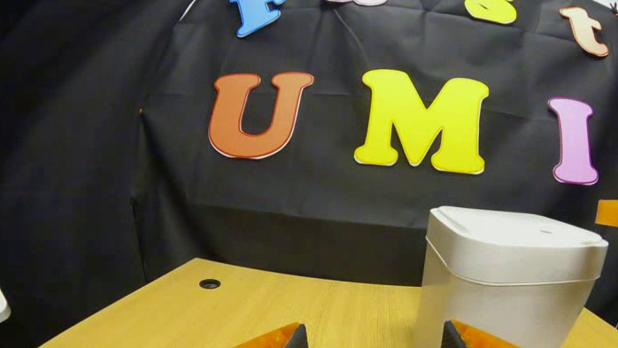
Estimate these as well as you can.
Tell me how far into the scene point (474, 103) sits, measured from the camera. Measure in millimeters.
Roughly 660 mm.
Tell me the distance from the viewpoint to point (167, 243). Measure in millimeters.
Its depth is about 828 mm.
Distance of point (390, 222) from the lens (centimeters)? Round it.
The camera is 67 cm from point (390, 222).
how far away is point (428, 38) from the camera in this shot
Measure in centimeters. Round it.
Estimated at 71 cm.
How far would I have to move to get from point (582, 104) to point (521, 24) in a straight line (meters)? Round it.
Roughly 0.36 m.
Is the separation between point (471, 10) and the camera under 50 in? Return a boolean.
true
